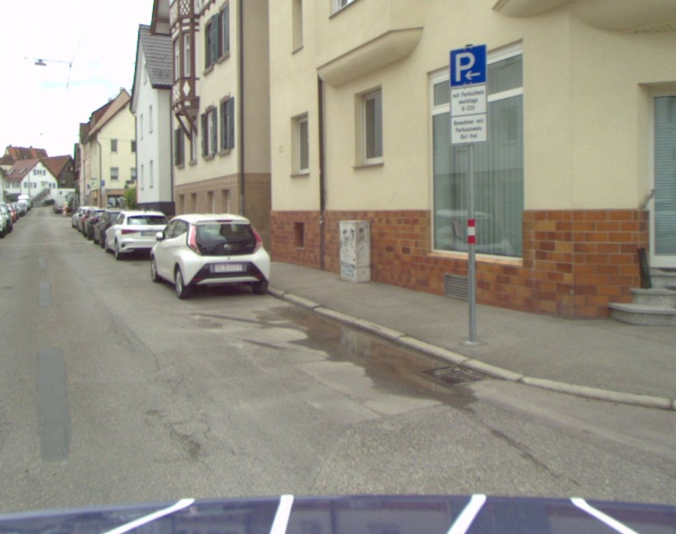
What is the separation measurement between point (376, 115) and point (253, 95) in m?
6.80

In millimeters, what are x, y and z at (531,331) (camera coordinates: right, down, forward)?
(2387, 774, 7509)

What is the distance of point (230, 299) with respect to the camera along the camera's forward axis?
1042 centimetres

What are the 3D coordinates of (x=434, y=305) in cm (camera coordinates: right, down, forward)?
(144, 58, 911)

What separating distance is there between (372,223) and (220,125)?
1062 centimetres

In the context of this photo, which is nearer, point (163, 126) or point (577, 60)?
point (577, 60)

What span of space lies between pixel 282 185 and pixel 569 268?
8.83m

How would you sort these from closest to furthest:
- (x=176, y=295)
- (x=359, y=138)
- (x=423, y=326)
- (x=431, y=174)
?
(x=423, y=326)
(x=431, y=174)
(x=176, y=295)
(x=359, y=138)

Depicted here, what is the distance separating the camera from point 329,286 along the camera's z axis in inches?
438

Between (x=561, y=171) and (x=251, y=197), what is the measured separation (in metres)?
12.3

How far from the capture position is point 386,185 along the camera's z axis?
10.2 m

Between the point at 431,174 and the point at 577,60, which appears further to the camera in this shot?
the point at 431,174

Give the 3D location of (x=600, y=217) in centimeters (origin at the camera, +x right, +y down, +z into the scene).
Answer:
(297, -60, 679)

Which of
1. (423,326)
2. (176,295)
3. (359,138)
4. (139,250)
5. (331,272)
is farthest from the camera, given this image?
(139,250)

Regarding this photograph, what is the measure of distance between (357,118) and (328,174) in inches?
60.9

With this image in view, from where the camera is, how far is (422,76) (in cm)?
904

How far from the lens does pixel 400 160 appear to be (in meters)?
9.75

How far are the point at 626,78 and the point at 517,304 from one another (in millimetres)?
2982

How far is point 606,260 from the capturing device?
6.80m

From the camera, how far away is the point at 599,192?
22.2 ft

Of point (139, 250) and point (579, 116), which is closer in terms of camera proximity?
point (579, 116)

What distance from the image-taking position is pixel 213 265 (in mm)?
9544

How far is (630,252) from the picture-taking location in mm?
6731
